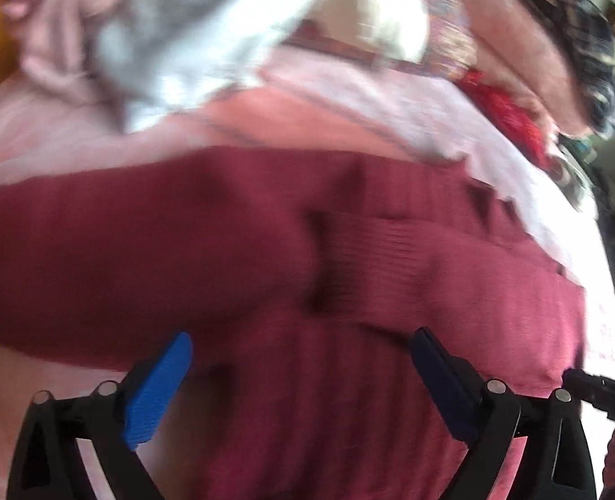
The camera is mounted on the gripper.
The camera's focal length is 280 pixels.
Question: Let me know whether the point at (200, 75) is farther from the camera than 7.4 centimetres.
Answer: Yes

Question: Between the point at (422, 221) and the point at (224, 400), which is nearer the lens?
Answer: The point at (224, 400), by the look of it.

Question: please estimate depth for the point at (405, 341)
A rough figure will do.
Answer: The camera is 17 centimetres from the point at (405, 341).

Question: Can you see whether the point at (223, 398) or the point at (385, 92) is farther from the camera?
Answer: The point at (385, 92) is further.

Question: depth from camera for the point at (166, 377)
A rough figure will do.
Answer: Close to 8 centimetres.

